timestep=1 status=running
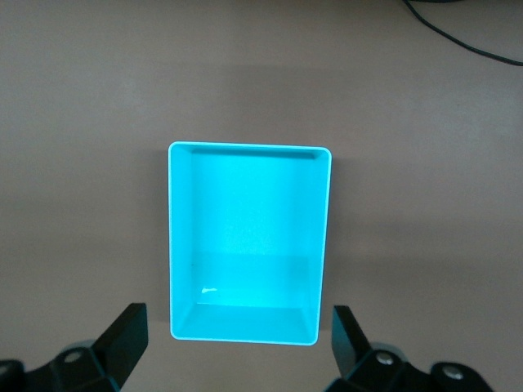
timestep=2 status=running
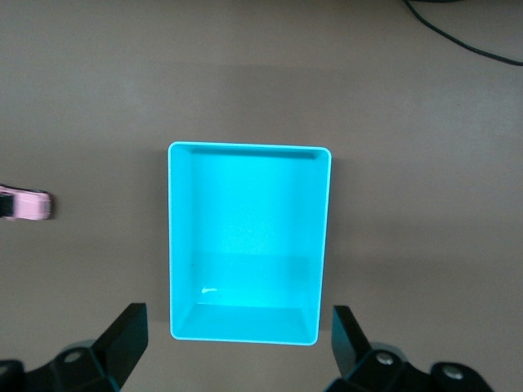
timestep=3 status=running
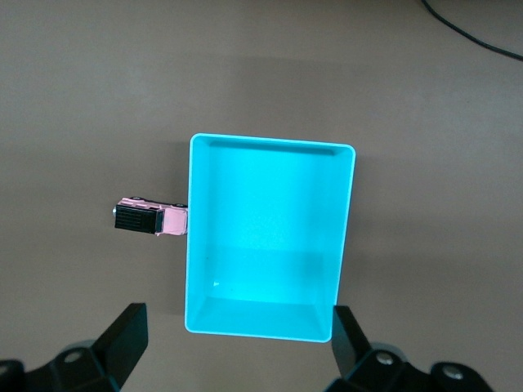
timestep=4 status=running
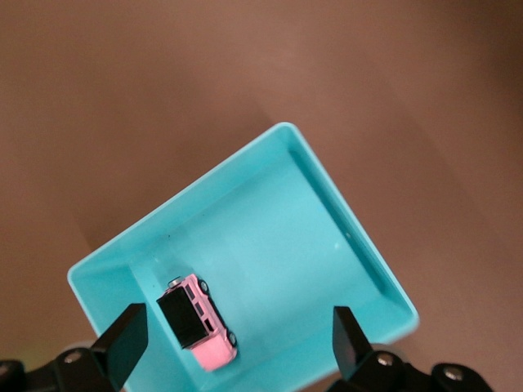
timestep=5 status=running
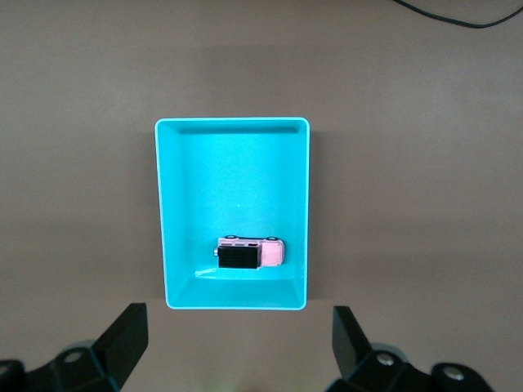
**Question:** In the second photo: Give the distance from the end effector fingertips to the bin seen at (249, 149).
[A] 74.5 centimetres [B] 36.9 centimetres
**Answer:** B

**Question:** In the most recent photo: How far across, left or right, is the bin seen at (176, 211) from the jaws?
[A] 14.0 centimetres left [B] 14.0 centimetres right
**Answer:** A

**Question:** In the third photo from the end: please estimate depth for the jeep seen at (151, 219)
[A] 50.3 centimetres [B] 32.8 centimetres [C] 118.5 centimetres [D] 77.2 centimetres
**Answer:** A

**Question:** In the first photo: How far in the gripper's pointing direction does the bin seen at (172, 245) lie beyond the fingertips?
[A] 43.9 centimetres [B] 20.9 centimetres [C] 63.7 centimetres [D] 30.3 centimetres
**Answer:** D

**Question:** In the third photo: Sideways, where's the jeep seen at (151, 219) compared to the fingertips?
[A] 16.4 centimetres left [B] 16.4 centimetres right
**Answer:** A

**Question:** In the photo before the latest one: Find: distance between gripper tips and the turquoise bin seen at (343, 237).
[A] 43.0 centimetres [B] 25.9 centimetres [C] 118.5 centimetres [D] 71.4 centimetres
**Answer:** B

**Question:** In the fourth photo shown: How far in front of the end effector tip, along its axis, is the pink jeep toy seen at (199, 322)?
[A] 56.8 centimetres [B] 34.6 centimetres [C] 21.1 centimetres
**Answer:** C

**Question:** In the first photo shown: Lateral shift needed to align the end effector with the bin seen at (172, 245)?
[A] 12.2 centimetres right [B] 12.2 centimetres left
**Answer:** B

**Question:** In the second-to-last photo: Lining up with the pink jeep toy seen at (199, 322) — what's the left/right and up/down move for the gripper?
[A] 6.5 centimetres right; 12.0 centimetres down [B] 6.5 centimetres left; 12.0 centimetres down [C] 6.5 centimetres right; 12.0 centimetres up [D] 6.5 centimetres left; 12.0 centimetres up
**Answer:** B

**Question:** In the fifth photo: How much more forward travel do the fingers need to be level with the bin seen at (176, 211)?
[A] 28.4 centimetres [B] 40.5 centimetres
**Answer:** B

